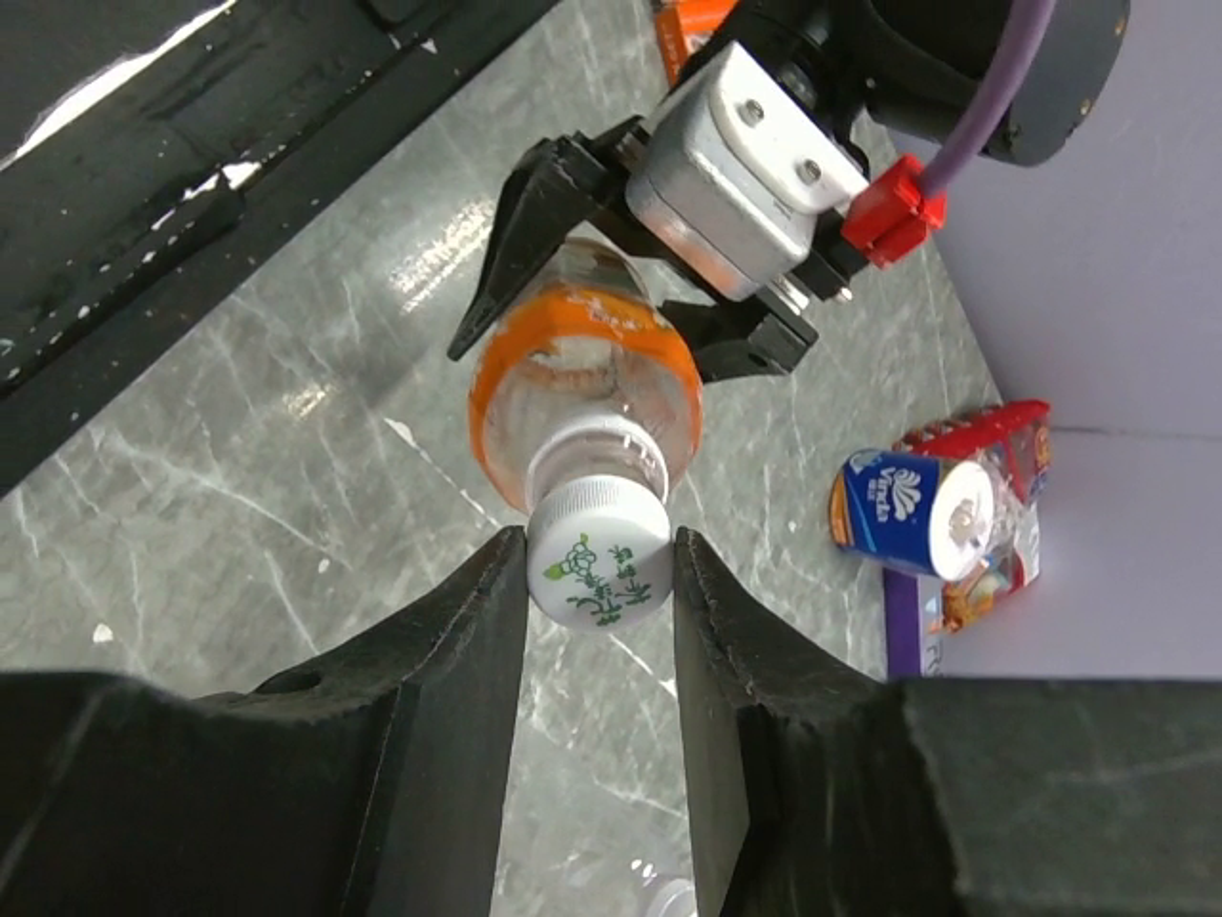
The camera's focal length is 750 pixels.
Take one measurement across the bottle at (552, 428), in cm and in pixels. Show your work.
Real size ≈ 6.1 cm
Edges: (470, 413), (693, 456)
Apparent size = √((693 - 470)² + (456 - 413)²) = 227 px
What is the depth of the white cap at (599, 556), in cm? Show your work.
Real size ≈ 3.1 cm
Edges: (599, 476), (599, 631)
Apparent size = 631 - 476 = 155 px
Depth = focal length × real size / apparent size = 750 × 3.1 / 155 = 15.0 cm
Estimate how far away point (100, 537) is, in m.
0.358
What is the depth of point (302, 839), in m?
0.057
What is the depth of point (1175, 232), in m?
0.633
